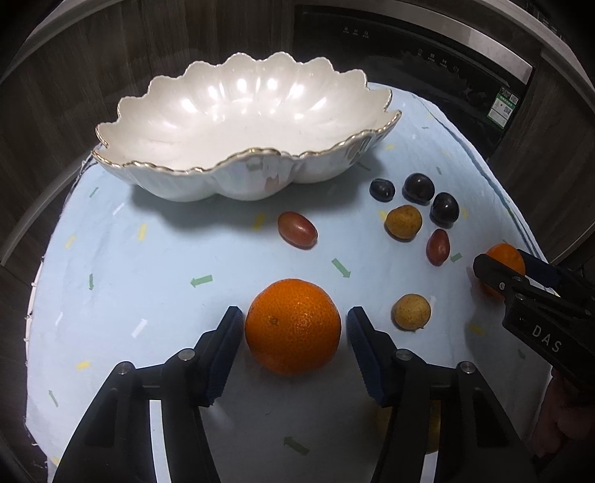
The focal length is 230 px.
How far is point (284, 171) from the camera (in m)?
0.12
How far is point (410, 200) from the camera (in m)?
0.18
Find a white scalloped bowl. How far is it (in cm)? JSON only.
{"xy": [238, 123], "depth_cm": 22.7}
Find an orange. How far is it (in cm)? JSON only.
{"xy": [293, 326], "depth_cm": 9.2}
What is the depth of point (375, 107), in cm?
17.8
